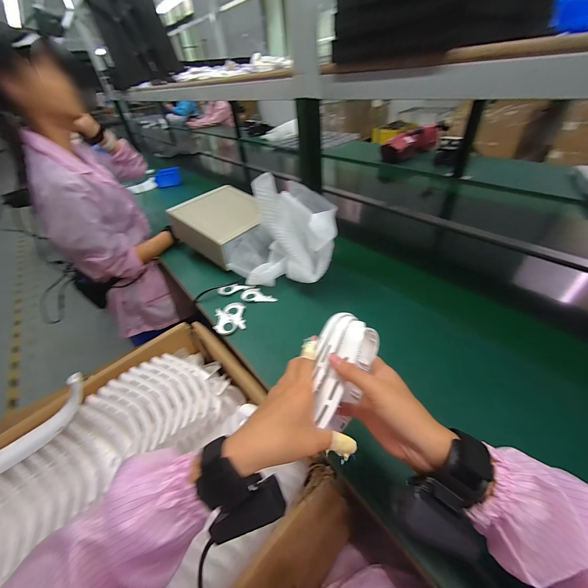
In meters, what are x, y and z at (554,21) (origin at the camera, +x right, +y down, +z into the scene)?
(0.363, -0.380, 0.363)

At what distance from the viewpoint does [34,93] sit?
66.7 centimetres

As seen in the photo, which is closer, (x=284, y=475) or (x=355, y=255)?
(x=284, y=475)

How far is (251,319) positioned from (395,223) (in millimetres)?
1209

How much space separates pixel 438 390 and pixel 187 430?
0.57 m

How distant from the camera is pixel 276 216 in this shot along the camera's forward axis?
651 millimetres

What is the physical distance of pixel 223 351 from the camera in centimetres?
55.9

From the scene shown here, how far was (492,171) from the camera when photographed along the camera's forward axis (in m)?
1.23

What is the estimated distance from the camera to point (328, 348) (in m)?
0.32

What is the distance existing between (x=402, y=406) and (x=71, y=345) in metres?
1.55

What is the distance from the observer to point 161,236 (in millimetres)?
886

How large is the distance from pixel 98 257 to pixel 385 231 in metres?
1.40

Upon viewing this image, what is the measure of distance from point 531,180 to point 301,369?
139.6cm

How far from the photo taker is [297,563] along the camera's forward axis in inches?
14.15

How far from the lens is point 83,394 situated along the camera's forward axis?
486 mm

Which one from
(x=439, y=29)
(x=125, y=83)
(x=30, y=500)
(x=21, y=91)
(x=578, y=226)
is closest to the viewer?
(x=30, y=500)

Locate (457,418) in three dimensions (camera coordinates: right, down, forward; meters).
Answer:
(0.373, 0.285, 0.594)

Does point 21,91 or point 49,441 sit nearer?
point 49,441

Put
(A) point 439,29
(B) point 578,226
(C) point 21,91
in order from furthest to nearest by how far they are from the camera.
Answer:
1. (B) point 578,226
2. (C) point 21,91
3. (A) point 439,29

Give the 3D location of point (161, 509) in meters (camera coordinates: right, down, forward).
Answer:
(-0.107, 0.175, 0.211)

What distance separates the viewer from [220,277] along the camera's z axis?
821 mm

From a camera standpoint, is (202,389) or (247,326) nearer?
(202,389)

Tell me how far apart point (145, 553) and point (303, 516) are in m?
0.20
